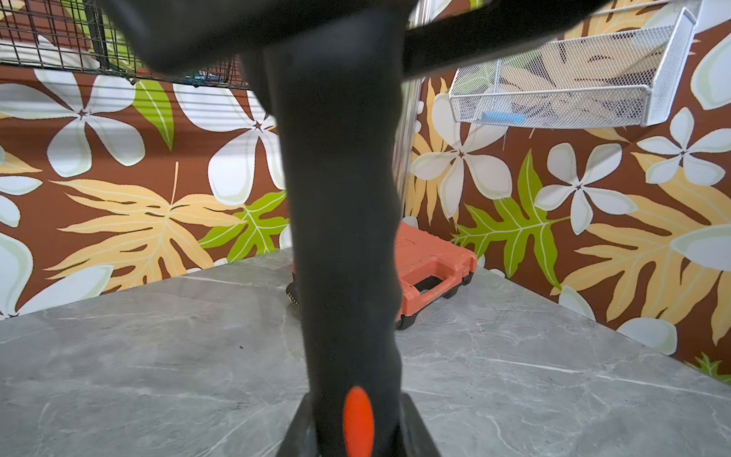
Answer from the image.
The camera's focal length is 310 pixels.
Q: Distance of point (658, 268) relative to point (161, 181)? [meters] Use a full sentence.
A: As the crow flies, point (161, 181) to point (658, 268) is 0.774m.
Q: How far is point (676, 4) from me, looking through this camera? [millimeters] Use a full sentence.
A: Looking through the camera, point (676, 4) is about 433mm away.
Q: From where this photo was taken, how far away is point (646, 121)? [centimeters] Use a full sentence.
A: In camera coordinates, point (646, 121) has a depth of 45.8cm.
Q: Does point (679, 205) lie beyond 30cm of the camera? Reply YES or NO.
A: YES
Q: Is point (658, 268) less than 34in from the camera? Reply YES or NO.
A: YES
